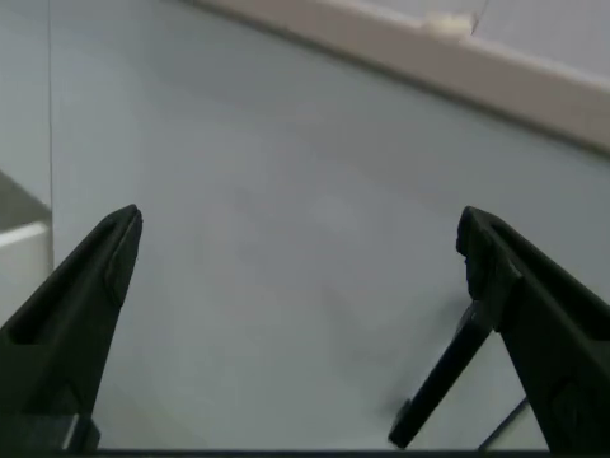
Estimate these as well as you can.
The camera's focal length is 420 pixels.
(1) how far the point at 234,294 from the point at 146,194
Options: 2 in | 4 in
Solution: 4 in
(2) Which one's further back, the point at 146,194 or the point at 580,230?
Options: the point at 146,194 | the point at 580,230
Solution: the point at 146,194
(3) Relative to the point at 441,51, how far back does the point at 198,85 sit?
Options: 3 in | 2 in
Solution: 3 in
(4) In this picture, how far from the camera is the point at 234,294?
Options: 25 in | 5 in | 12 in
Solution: 12 in
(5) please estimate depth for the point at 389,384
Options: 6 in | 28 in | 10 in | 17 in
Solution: 10 in
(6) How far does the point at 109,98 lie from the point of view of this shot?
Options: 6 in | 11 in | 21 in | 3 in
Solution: 11 in
